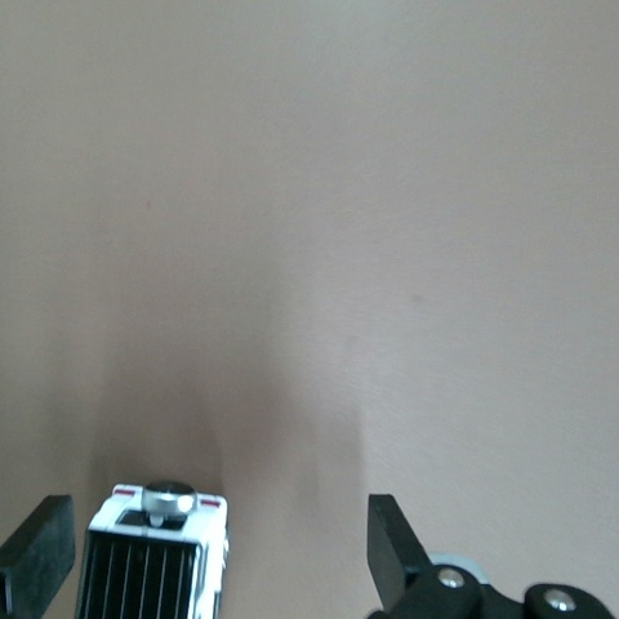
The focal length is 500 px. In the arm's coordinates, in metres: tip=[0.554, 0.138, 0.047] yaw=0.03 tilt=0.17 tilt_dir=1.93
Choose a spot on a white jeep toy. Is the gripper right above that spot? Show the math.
White jeep toy: at (155, 553)
Where the gripper would land: (237, 465)
Offset right in the picture ≈ -0.023 m
Offset up in the picture ≈ -0.017 m
Picture right, in the arm's axes = (cos(yaw), sin(yaw)) = (cos(0.03), sin(0.03)) = (1.000, 0.030)
Picture up, in the arm's axes = (-sin(yaw), cos(yaw)) = (-0.030, 1.000)
Move = offset right * picture right + offset up * picture up = -0.023 * (1.000, 0.030) + (-0.017) * (-0.030, 1.000) = (-0.022, -0.018) m
Target = tip + move = (0.554, 0.138) + (-0.022, -0.018) = (0.532, 0.120) m
Length of the move = sqrt((-0.022)^2 + (-0.018)^2) = 0.028 m
Lined up (within 0.02 m)? 0.028 >= 0.02, so no
